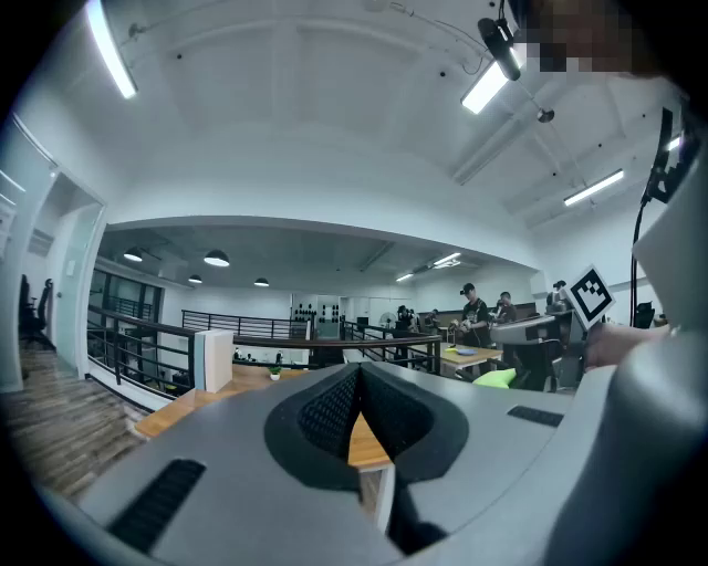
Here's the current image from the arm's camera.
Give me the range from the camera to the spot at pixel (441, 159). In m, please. 2.14
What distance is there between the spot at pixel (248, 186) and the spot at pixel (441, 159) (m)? 2.77
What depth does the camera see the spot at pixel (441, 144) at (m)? 1.90
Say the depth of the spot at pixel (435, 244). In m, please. 2.04
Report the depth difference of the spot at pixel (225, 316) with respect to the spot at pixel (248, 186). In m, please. 3.87
